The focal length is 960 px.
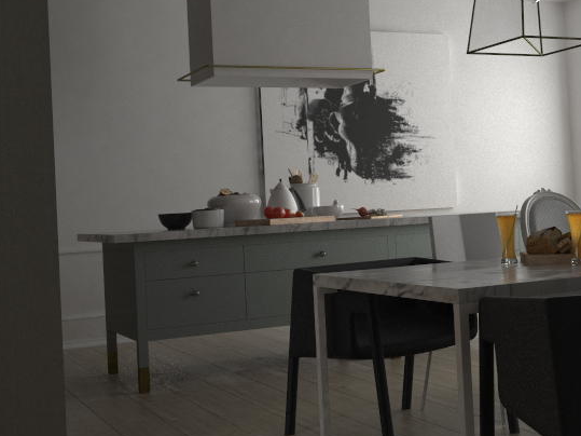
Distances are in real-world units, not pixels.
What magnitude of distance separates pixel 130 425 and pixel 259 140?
3.19 m

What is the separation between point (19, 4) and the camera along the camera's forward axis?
74cm

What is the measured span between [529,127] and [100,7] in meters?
3.44

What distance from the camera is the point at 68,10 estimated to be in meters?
6.14

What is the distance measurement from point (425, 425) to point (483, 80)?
14.6ft

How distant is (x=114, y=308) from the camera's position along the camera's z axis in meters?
4.82

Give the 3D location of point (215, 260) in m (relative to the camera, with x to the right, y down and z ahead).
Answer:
(-0.35, 0.20, 4.54)

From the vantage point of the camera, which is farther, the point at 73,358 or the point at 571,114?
the point at 571,114

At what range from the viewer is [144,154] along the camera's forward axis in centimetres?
631

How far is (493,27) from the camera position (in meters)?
2.91

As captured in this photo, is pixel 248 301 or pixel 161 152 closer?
pixel 248 301

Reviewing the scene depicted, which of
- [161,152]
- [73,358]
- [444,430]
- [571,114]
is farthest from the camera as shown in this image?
[571,114]

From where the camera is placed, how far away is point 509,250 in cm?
301

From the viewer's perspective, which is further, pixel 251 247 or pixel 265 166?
pixel 265 166

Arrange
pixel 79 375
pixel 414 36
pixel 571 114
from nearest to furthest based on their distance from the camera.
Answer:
pixel 79 375, pixel 414 36, pixel 571 114

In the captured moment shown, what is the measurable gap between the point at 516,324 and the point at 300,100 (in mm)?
4778

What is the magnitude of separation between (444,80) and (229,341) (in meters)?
2.65

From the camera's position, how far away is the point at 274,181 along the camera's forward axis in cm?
662

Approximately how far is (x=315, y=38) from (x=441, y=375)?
6.20ft

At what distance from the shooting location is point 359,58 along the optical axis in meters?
5.15

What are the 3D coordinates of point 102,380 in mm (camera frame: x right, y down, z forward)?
(-919, 798, 4845)

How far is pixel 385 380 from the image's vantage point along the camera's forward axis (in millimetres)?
2952

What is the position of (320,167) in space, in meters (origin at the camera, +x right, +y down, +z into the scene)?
(0.21, -0.35, 6.75)
